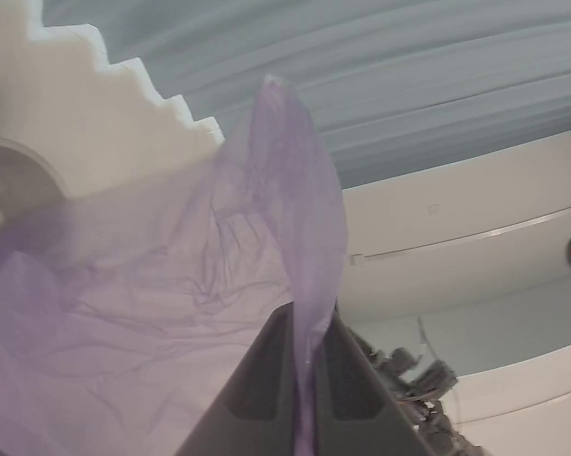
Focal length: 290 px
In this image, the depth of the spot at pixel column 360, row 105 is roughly 102.5 cm.
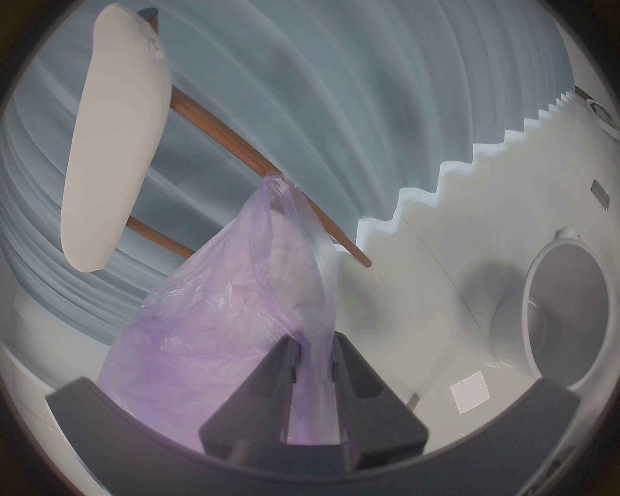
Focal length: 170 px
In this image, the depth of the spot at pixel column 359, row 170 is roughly 38.2 cm.
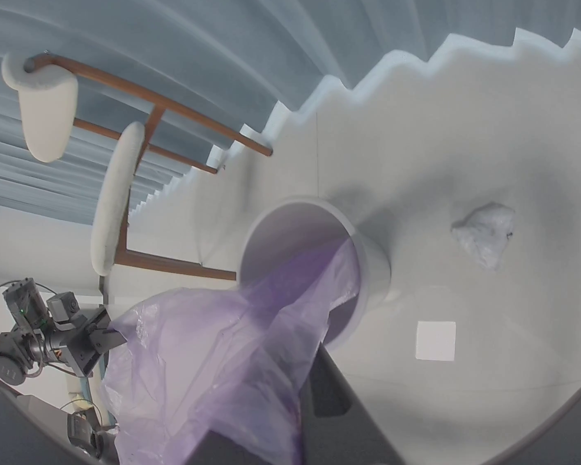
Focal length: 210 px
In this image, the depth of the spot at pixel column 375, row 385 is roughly 39.2 cm.
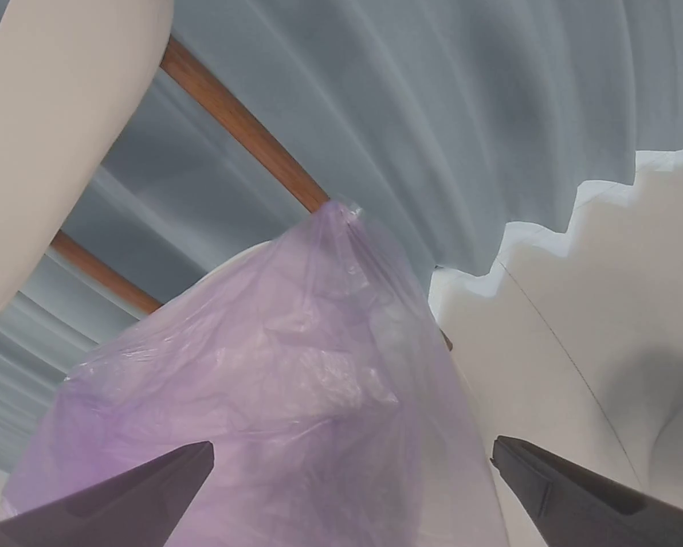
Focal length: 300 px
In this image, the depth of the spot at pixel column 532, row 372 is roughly 43.7 cm.
